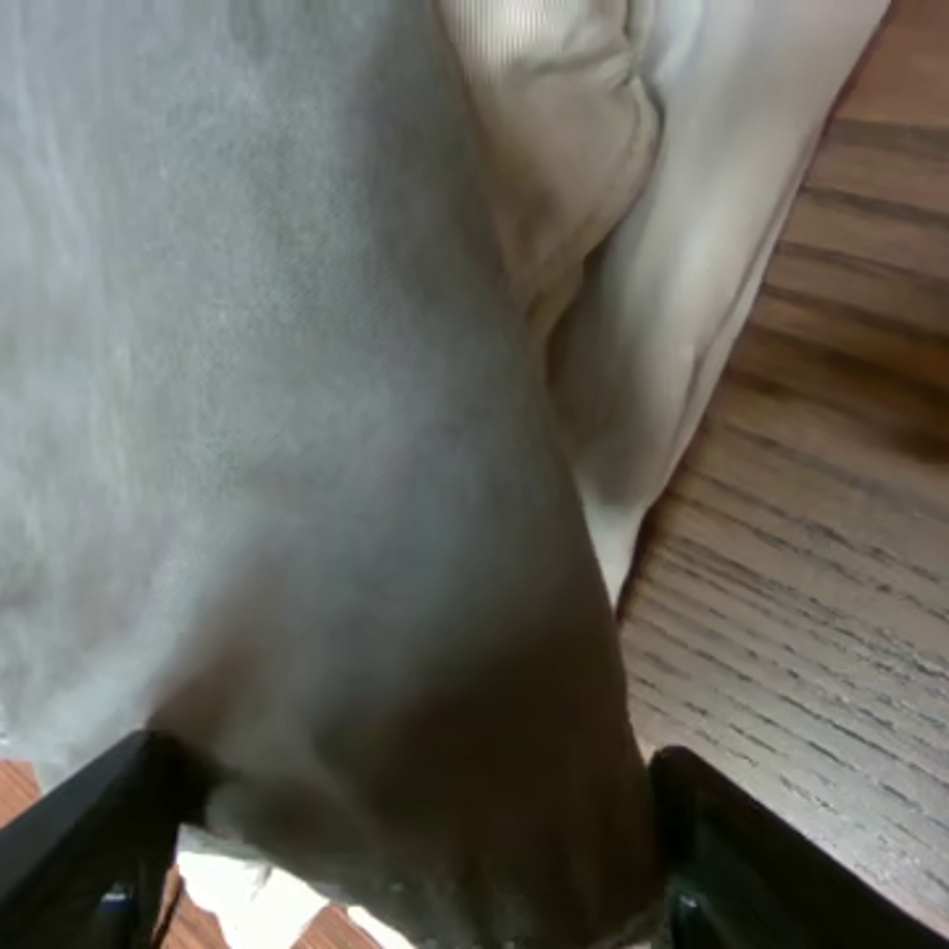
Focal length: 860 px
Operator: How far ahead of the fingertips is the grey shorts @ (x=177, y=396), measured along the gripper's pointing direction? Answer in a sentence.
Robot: Only counting the approach direction, the grey shorts @ (x=177, y=396) are forward of the fingertip plane by 3.1 centimeters.
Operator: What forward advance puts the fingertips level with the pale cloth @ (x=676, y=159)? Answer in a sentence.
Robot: In the pointing direction, the distance still to close between the jaws and the pale cloth @ (x=676, y=159) is 5.2 centimeters.
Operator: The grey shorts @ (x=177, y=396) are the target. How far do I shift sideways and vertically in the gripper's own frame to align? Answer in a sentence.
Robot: The in-plane displacement from the gripper axis to the grey shorts @ (x=177, y=396) amounts to 2.9 centimeters left and 3.4 centimeters up.
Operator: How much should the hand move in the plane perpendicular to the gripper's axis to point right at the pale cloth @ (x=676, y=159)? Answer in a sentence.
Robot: Lining up the fingers on the pale cloth @ (x=676, y=159) means moving them 3.6 centimeters right and 6.0 centimeters up.
